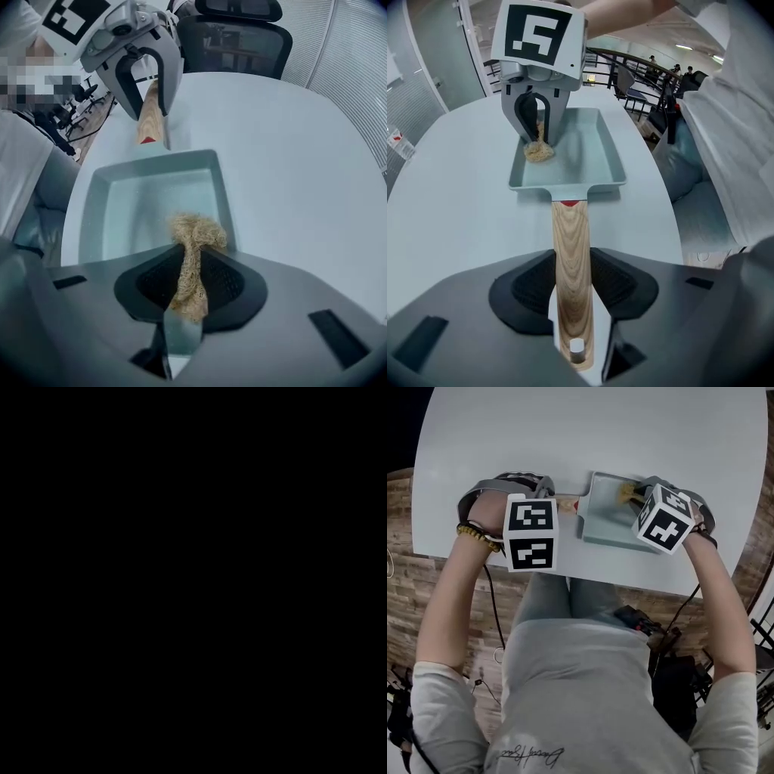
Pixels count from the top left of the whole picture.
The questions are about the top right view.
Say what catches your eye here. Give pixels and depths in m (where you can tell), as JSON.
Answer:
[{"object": "small bottle", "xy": [396, 139]}, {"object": "pale blue rectangular pan", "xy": [590, 162], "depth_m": 0.194}]

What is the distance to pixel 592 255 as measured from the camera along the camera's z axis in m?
0.09

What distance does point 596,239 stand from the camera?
143 mm

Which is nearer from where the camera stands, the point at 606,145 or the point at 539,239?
the point at 539,239

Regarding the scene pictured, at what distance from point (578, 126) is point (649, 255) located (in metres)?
0.28

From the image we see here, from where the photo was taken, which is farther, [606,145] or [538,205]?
[606,145]

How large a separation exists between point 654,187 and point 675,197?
219 mm

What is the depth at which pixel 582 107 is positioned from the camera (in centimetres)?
21.0

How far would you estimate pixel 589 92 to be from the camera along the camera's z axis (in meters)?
0.34

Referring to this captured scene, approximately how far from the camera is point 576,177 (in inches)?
7.03

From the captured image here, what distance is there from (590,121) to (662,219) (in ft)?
0.79

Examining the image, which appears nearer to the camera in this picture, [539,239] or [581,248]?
[581,248]

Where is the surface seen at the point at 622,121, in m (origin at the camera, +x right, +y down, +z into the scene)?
(0.114, -0.193, 0.268)

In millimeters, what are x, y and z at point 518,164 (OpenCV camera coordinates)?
(-95, -45, 156)

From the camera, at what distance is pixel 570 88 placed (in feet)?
0.35

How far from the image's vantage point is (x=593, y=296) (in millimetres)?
113

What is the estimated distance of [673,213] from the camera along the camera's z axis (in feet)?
0.56

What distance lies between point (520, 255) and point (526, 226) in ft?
0.13
